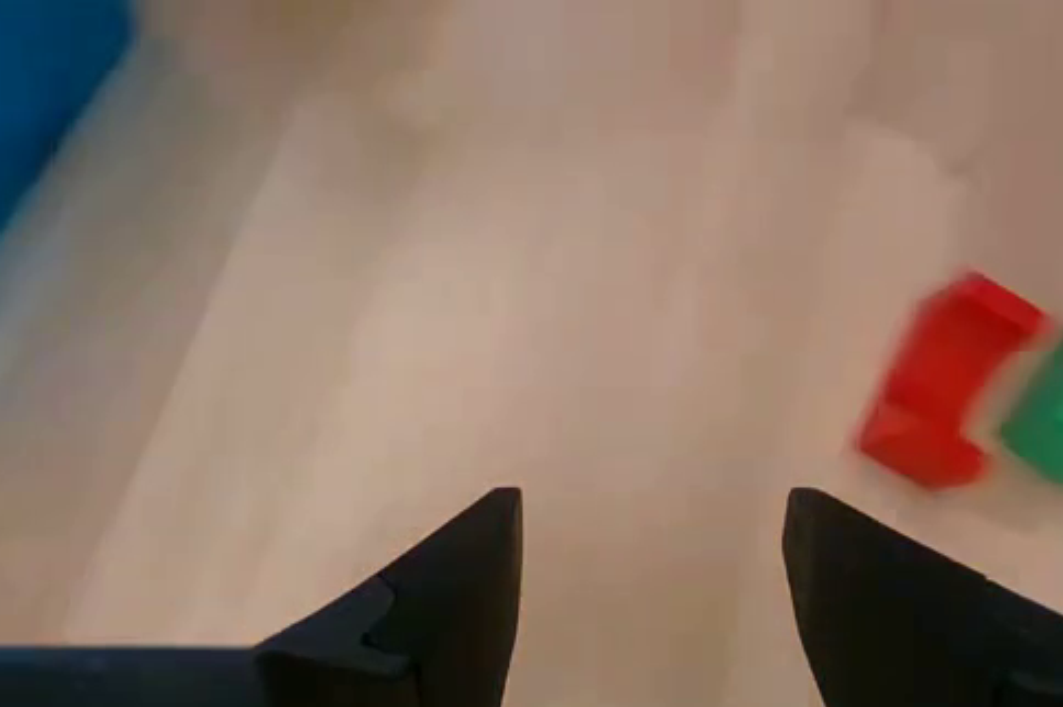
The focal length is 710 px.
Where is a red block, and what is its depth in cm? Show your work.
Pixel: (974, 321)
Opposite edges: (909, 478), (1000, 286)
Size in pixels = sqrt((1000 - 909)^2 + (478 - 286)^2) = 212 px
Actual size: about 6.6 cm
Distance = focal length * actual size / size in pixels = 710 * 6.6 / 212 = 22.1 cm
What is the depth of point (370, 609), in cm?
6.7
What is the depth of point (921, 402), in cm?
21.9
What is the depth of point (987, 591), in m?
0.071
